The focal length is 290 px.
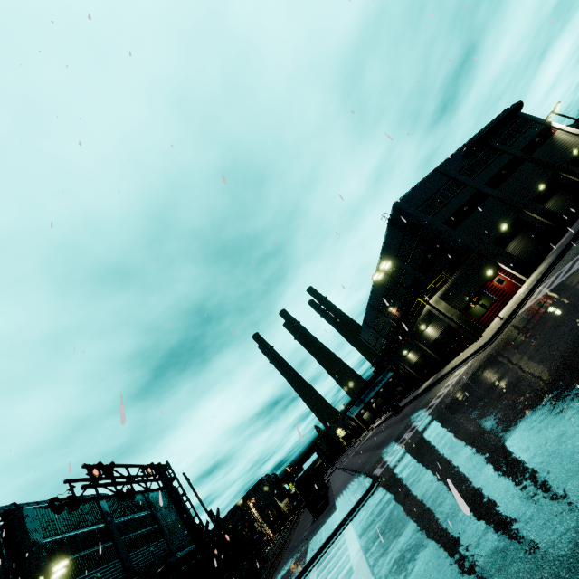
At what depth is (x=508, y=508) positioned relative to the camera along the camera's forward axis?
5.00m

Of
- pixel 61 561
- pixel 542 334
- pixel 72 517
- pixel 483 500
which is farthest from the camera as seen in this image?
pixel 72 517

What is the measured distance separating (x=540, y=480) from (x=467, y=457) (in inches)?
151

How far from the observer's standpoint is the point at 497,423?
8.23 meters

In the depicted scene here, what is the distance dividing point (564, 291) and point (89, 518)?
37889mm

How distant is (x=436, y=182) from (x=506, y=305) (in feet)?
55.0

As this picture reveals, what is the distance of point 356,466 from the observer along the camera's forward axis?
112ft

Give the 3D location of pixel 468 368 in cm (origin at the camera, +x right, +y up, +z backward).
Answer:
(1204, -534, -1952)

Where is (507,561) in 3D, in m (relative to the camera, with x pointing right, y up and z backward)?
(3.13, -3.91, -4.16)

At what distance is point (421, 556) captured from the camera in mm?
6270

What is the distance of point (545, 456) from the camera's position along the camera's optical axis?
525 cm

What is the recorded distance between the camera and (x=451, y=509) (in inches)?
263

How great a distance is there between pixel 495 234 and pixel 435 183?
9.25 m

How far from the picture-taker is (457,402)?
14648 millimetres

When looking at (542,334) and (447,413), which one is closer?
(542,334)

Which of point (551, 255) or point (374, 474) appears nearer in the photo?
point (374, 474)

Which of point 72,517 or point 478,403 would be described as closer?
point 478,403

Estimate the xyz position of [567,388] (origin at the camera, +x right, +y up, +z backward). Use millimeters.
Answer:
(6133, -2184, -6383)

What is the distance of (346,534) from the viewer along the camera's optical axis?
13.5 m

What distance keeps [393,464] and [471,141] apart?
3791 cm

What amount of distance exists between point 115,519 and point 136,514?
140 inches

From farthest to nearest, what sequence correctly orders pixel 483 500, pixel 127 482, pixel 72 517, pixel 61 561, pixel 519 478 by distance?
pixel 72 517, pixel 61 561, pixel 127 482, pixel 483 500, pixel 519 478

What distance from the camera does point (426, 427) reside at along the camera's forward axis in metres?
16.4
